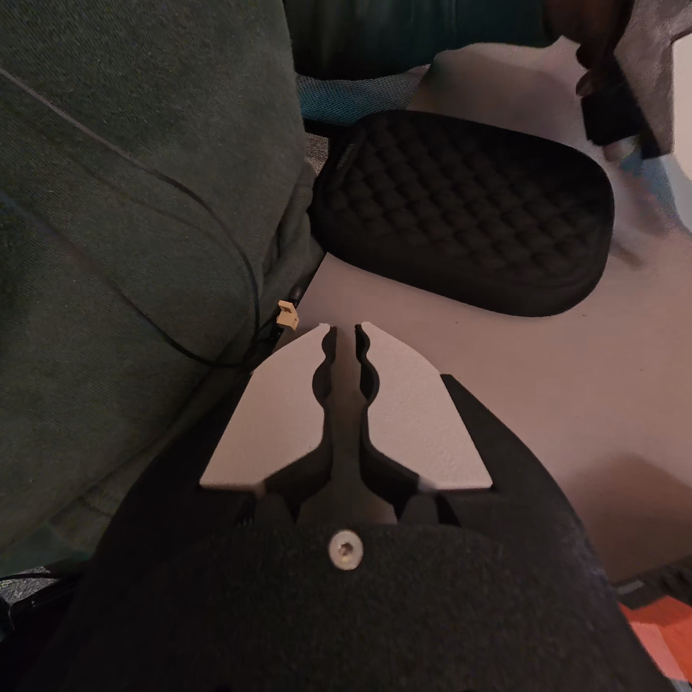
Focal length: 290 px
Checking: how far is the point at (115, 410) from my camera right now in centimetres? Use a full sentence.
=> Looking through the camera, the point at (115, 410) is about 12 cm away.
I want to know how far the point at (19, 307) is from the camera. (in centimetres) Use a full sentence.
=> The camera sees the point at (19, 307) at a depth of 9 cm.
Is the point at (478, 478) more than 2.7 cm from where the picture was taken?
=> Yes.
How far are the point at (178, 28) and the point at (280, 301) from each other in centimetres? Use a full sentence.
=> In the real scene, the point at (178, 28) and the point at (280, 301) are separated by 11 cm, point to point.
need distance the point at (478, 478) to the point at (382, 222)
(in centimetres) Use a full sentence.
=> The point at (382, 222) lies at a distance from the point at (478, 478) of about 15 cm.
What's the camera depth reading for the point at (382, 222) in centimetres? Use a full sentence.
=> The distance from the camera to the point at (382, 222) is 17 cm.
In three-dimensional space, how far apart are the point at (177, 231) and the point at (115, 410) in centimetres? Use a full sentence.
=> The vector from the point at (177, 231) to the point at (115, 410) has a length of 8 cm.
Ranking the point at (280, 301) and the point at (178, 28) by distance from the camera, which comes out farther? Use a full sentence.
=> In this photo, of the point at (280, 301) and the point at (178, 28), the more distant one is the point at (280, 301).
